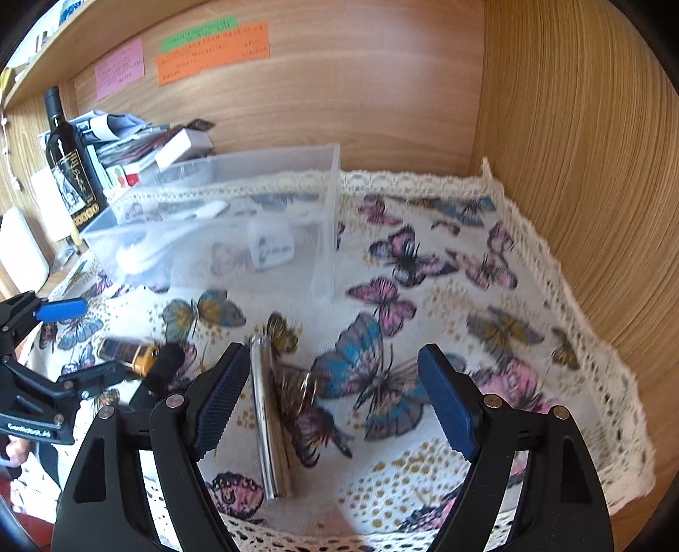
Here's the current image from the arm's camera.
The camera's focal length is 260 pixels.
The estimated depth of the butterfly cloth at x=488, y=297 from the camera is 19.5 centimeters.
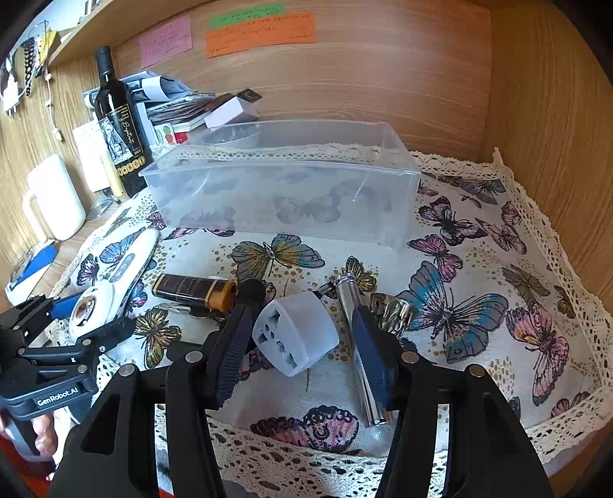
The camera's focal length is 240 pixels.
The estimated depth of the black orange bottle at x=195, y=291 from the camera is 15.6 centimeters.
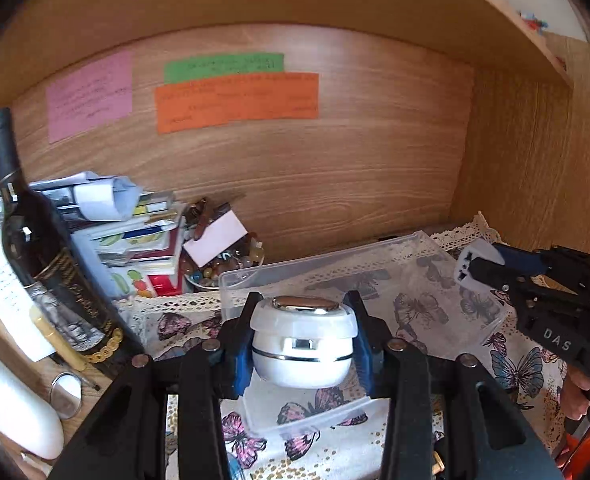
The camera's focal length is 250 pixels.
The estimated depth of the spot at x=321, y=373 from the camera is 7.5 centimeters.
